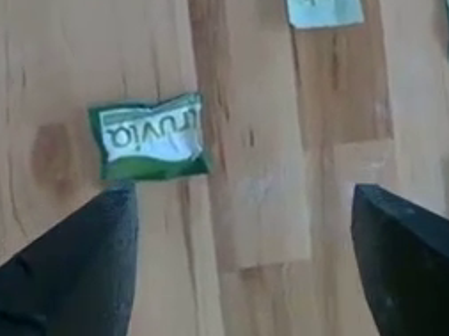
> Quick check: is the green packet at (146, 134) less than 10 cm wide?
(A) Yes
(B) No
(A) Yes
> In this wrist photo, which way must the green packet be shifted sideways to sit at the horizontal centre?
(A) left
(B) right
(B) right
